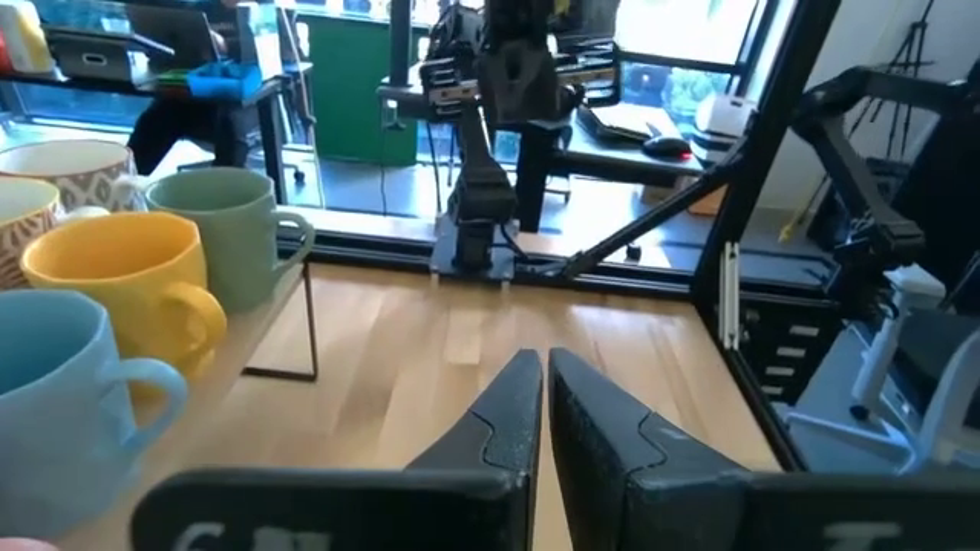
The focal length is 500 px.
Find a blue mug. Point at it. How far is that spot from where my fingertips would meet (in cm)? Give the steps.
Where the fingertips would meet: pixel (540, 367), depth ~ 11.0 cm
Blue mug: pixel (72, 438), depth ~ 22.3 cm
Ahead = object depth - fingertip depth = 22.3 - 11.0 = 11.3 cm
Right of the fingertips ~ -20.2 cm
Down from the fingertips ~ 5.3 cm
Distance = sqrt(ahead**2 + right**2 + down**2) = sqrt(11.3**2 + (-20.2)**2 + 5.3**2) = 23.7 cm
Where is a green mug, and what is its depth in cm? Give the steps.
Position in the image: (219, 196)
Opposite edges: (197, 170), (277, 281)
Apparent size = sqrt((277 - 197)**2 + (281 - 170)**2) = 137 px
Physical size ~ 10.8 cm
Distance = focal length * physical size / apparent size = 500 * 10.8 / 137 = 39.4 cm
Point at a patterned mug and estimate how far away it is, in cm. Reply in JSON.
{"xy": [86, 166], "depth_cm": 36.7}
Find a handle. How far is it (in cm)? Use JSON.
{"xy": [284, 216], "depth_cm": 40.2}
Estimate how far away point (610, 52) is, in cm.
43.4
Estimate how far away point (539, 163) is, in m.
1.139
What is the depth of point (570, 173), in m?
1.184
